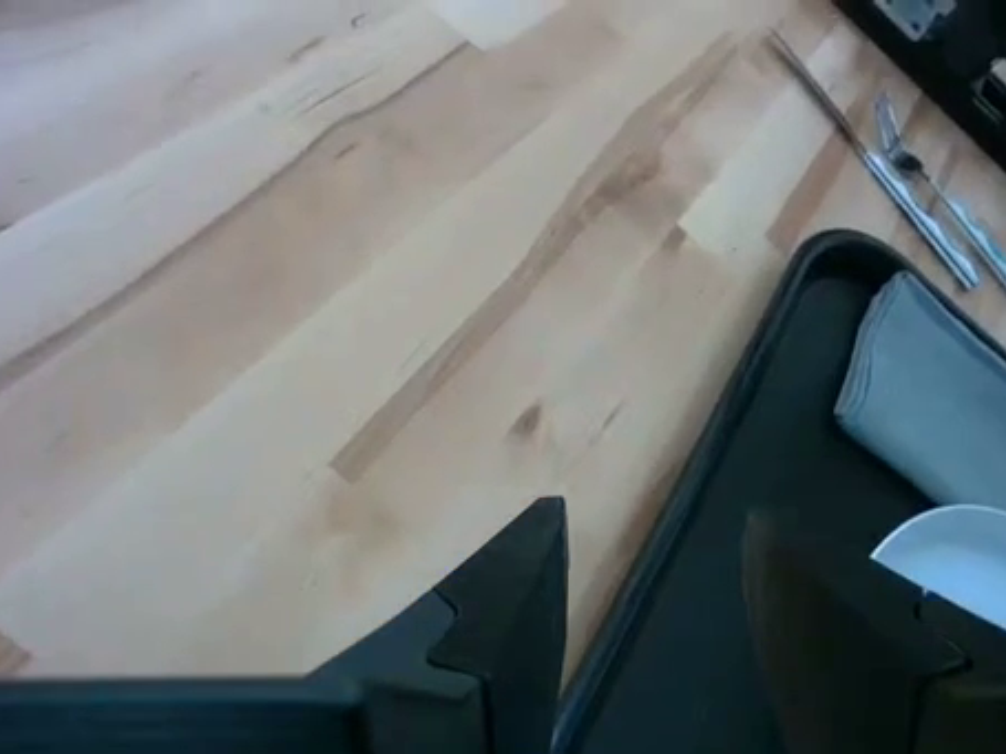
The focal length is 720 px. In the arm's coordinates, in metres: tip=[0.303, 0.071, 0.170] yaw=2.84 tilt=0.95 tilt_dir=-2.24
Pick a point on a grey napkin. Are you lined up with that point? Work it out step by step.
Grey napkin: at (942, 407)
Where the gripper would land if lowered straight down: (400, 681)
Error right in the picture ≈ 0.288 m
Error up in the picture ≈ 0.164 m
Picture right, in the arm's axes = (cos(yaw), sin(yaw)) = (cos(2.84), sin(2.84)) = (-0.955, 0.297)
Picture up, in the arm's axes = (-sin(yaw), cos(yaw)) = (-0.297, -0.955)
Move = error right * picture right + error up * picture up = 0.288 * (-0.955, 0.297) + 0.164 * (-0.297, -0.955) = (-0.324, -0.071) m
New position = tip + move = (0.303, 0.071) + (-0.324, -0.071) = (-0.021, 0.000) m
Length of the move = sqrt((-0.324)^2 + (-0.071)^2) = 0.332 m
Lined up (within 0.02 m)? 0.332 >= 0.02, so no
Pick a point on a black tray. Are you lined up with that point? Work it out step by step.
Black tray: at (666, 730)
Where the gripper would land if lowered straight down: (400, 681)
Error right in the picture ≈ 0.104 m
Error up in the picture ≈ -0.012 m
Picture right, in the arm's axes = (cos(yaw), sin(yaw)) = (cos(2.84), sin(2.84)) = (-0.955, 0.297)
Picture up, in the arm's axes = (-sin(yaw), cos(yaw)) = (-0.297, -0.955)
Move = error right * picture right + error up * picture up = 0.104 * (-0.955, 0.297) + (-0.012) * (-0.297, -0.955) = (-0.096, 0.042) m
New position = tip + move = (0.303, 0.071) + (-0.096, 0.042) = (0.207, 0.113) m
Length of the move = sqrt((-0.096)^2 + 0.042^2) = 0.105 m
Lined up (within 0.02 m)? 0.105 >= 0.02, so no
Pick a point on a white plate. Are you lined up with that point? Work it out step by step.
White plate: at (967, 551)
Where the gripper would land if lowered straight down: (400, 681)
Error right in the picture ≈ 0.279 m
Error up in the picture ≈ 0.077 m
Picture right, in the arm's axes = (cos(yaw), sin(yaw)) = (cos(2.84), sin(2.84)) = (-0.955, 0.297)
Picture up, in the arm's axes = (-sin(yaw), cos(yaw)) = (-0.297, -0.955)
Move = error right * picture right + error up * picture up = 0.279 * (-0.955, 0.297) + 0.077 * (-0.297, -0.955) = (-0.289, 0.009) m
New position = tip + move = (0.303, 0.071) + (-0.289, 0.009) = (0.014, 0.080) m
Length of the move = sqrt((-0.289)^2 + 0.009^2) = 0.289 m
Lined up (within 0.02 m)? 0.289 >= 0.02, so no
